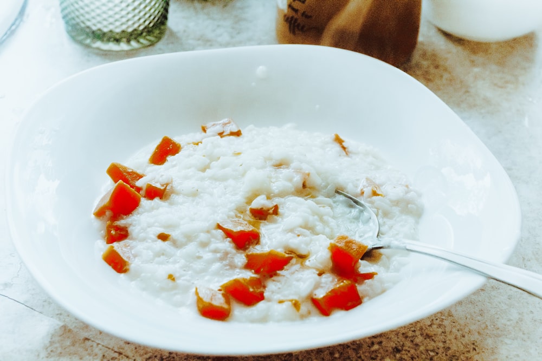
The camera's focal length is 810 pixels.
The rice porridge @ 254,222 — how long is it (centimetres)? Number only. 14.1
